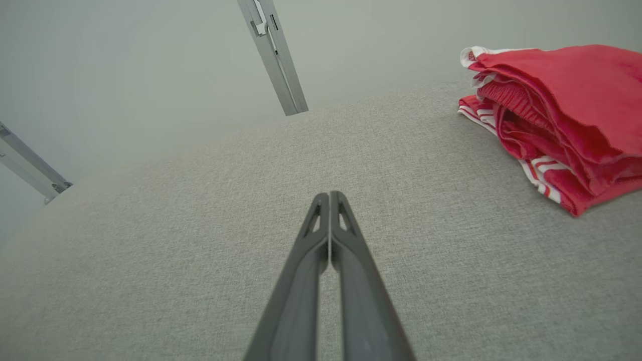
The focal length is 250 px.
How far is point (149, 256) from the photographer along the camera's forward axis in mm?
260

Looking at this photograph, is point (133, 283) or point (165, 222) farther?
point (165, 222)

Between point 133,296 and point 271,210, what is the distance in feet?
0.501

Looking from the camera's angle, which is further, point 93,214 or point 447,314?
point 93,214

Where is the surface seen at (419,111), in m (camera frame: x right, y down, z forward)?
(0.131, -0.090, 0.326)

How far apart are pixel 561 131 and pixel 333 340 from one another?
21.2cm

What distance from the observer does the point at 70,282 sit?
0.271 m

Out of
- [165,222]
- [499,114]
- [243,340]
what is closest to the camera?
[243,340]

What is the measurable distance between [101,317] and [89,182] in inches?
15.96

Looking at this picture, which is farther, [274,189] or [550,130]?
[274,189]

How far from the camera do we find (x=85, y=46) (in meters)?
0.651

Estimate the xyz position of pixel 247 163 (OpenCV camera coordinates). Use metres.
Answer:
(-0.100, -0.022, 0.342)

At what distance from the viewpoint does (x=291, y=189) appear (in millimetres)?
273

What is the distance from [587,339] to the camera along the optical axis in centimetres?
12.8

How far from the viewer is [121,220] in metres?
0.327

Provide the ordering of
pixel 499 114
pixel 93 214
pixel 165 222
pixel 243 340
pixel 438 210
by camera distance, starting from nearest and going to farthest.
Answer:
pixel 243 340, pixel 438 210, pixel 499 114, pixel 165 222, pixel 93 214

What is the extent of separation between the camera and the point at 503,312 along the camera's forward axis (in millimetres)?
148

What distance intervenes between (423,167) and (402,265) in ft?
0.350

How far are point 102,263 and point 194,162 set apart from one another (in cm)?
18.1

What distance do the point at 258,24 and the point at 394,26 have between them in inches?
13.17

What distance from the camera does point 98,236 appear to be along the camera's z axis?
0.317 m

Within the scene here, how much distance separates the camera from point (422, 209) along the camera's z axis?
0.211m

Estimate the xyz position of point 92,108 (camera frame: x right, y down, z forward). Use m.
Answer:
(-0.734, -0.230, 0.770)
